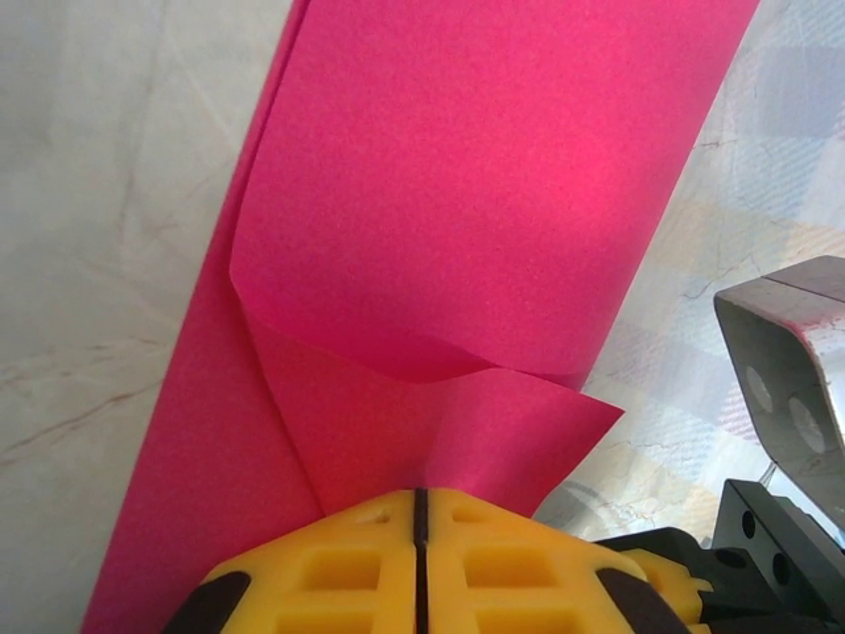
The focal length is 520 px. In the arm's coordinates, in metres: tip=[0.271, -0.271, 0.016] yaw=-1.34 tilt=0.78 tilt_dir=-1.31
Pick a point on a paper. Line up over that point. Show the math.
Paper: pixel (462, 198)
Spot straight below the gripper: (410, 508)
Offset right in the picture ≈ 0.010 m
Offset up in the picture ≈ 0.055 m
Picture right, in the arm's axes = (cos(yaw), sin(yaw)) = (cos(-1.34), sin(-1.34)) = (0.229, -0.973)
Picture up, in the arm's axes = (-sin(yaw), cos(yaw)) = (0.973, 0.229)
Move = offset right * picture right + offset up * picture up = 0.010 * (0.229, -0.973) + 0.055 * (0.973, 0.229) = (0.056, 0.003) m
Goal = tip + move = (0.271, -0.271) + (0.056, 0.003) = (0.327, -0.268) m
Distance to move = sqrt(0.056^2 + 0.003^2) = 0.056 m
Lined up before moving (within 0.02 m)? 0.056 >= 0.02, so no
